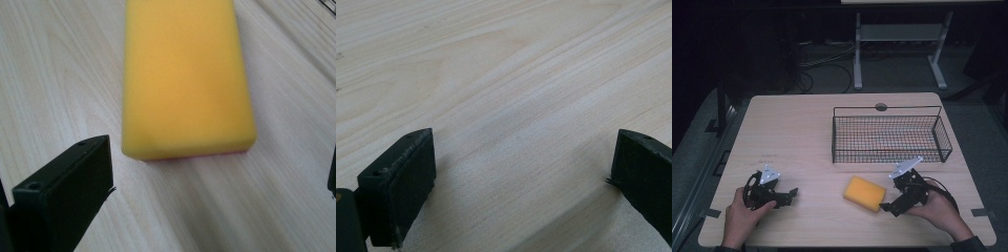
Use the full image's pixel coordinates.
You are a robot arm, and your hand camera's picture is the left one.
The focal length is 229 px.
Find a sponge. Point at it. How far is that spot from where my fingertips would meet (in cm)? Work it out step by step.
Where the fingertips would meet: at (214, 139), depth ≈ 11.2 cm
Sponge: at (185, 79), depth ≈ 12.5 cm
Ahead = object depth − fingertip depth = 12.5 − 11.2 = 1.3 cm
Right of the fingertips ≈ -1.5 cm
Down from the fingertips ≈ -3.2 cm
Straight-line distance = √(ahead² + right² + down²) = √(1.3² + (-1.5)² + (-3.2)²) = 3.8 cm
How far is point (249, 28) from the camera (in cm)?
16.8
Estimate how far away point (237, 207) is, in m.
0.134
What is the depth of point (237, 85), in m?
0.122
